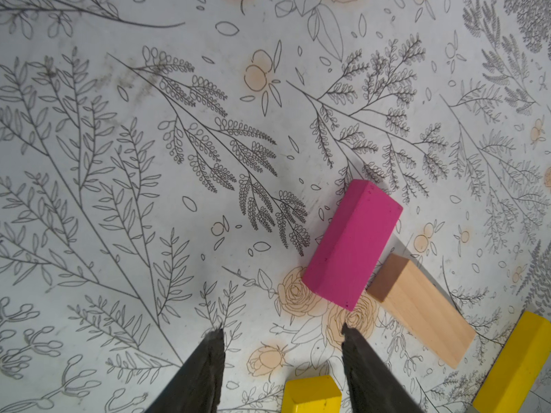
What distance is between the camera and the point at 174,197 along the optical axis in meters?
0.102

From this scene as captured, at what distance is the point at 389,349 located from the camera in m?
0.156

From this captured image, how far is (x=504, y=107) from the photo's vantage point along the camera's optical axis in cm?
16.3

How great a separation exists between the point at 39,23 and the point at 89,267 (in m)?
0.085

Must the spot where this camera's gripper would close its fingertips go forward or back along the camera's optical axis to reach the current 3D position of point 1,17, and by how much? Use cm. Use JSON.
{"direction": "back", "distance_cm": 1.7}

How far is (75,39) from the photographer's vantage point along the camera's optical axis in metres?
0.085

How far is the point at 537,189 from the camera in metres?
0.187

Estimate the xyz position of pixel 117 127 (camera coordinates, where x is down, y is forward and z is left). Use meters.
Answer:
(-0.029, 0.092, 0.063)

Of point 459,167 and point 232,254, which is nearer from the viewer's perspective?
point 232,254

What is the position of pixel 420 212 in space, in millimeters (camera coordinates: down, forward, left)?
(4, 150, -94)

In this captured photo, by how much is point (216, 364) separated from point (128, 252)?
5.6cm

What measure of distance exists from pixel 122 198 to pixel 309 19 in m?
0.114

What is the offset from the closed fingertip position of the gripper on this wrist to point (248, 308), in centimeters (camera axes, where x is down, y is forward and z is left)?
(-0.1, 2.4, 1.5)

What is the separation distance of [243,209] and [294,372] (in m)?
0.094

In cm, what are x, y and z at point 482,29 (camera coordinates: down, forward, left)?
(-10.6, 14.7, -13.3)

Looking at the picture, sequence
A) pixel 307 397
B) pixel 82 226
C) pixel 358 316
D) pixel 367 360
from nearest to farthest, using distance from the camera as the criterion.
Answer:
pixel 367 360 → pixel 82 226 → pixel 307 397 → pixel 358 316

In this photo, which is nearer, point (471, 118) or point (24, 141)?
point (24, 141)

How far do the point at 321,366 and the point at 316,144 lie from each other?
0.121 metres

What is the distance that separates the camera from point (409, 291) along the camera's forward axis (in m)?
0.136

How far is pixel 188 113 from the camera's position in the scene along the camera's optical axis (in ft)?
0.327

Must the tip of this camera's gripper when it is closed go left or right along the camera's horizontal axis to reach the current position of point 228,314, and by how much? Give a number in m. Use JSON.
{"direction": "left", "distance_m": 0.024}

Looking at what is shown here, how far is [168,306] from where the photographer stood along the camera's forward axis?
0.107 meters

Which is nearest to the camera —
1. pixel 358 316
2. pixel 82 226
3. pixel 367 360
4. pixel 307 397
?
pixel 367 360

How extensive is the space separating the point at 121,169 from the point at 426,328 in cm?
18.6

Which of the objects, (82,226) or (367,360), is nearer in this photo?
(367,360)

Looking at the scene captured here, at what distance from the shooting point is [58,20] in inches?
3.26

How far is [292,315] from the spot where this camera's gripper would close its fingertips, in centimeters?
3.5
